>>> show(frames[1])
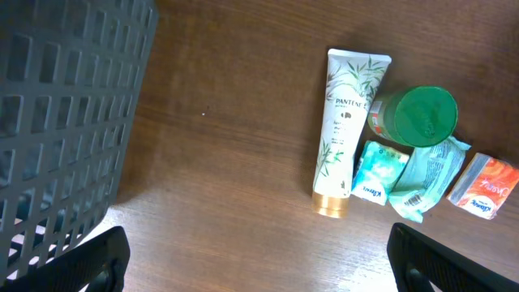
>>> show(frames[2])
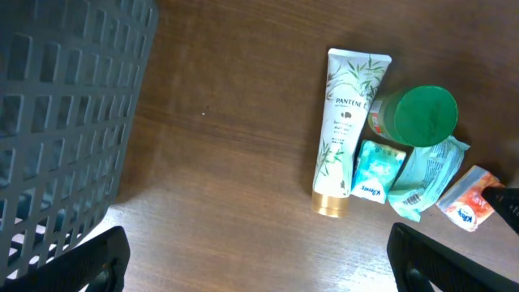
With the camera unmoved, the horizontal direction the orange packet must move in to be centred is left.
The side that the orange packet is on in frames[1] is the right.
